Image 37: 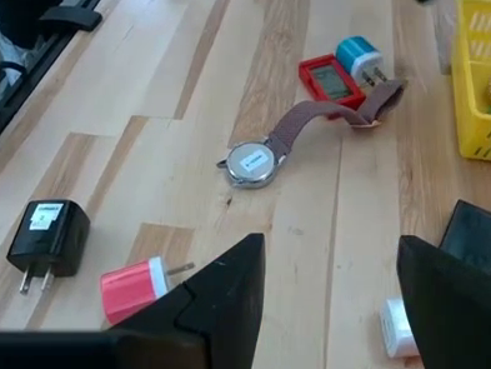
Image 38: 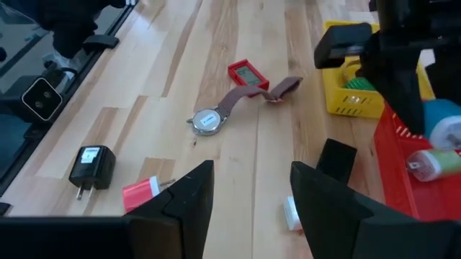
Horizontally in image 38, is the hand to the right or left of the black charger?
right
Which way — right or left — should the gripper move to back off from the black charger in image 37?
right
